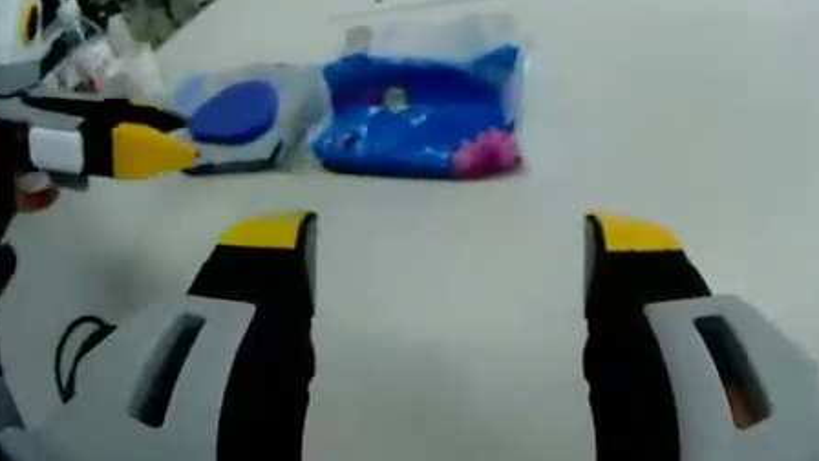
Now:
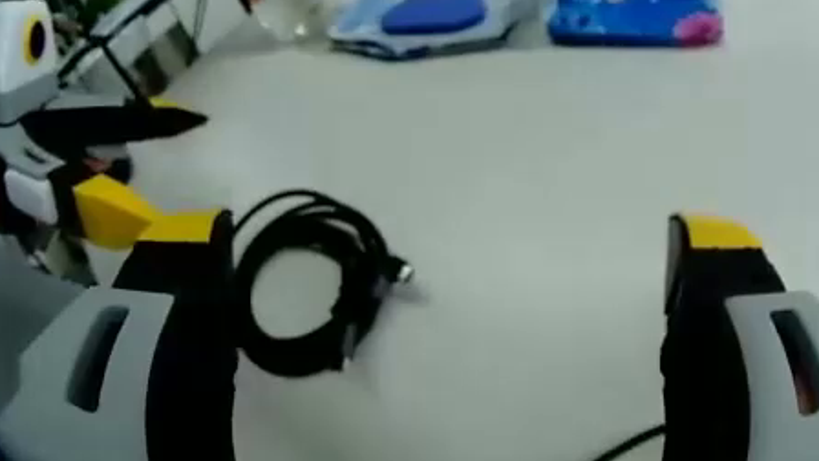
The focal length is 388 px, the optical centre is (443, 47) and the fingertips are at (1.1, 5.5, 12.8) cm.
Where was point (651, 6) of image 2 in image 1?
[432, 122]
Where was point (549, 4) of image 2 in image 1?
[324, 116]
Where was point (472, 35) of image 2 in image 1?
[249, 153]
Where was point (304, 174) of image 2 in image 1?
[92, 300]
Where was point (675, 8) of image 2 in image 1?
[464, 122]
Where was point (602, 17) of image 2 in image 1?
[373, 137]
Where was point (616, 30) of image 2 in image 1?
[388, 155]
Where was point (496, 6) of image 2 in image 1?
[285, 112]
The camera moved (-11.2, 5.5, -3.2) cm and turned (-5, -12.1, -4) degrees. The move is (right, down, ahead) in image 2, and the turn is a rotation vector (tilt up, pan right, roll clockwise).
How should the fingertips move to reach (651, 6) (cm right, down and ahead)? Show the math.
In image 1: (432, 122)
Lens distortion: too large to triangulate
Depth by eye ≈ 25.5 cm
Right of the camera ≈ 15.3 cm
Down from the camera ≈ -3.0 cm
Offset = (right, down, depth) − fingertips = (15.3, -3.0, 25.5) − (1.1, 5.5, 12.8) = (14.2, -8.5, 12.7) cm
Between the fingers? no
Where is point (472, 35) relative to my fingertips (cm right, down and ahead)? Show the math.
In image 1: (249, 153)
Lens distortion: too large to triangulate
Depth by eye ≈ 30.8 cm
Right of the camera = (x − centre x) × depth / focal length = (472 − 443) × 30.8 / 388 = 2.3 cm
Down from the camera = (y − centre y) × depth / focal length = (35 − 47) × 30.8 / 388 = -1.0 cm
Offset = (right, down, depth) − fingertips = (2.3, -1.0, 30.8) − (1.1, 5.5, 12.8) = (1.2, -6.5, 18.0) cm
Between the fingers? no
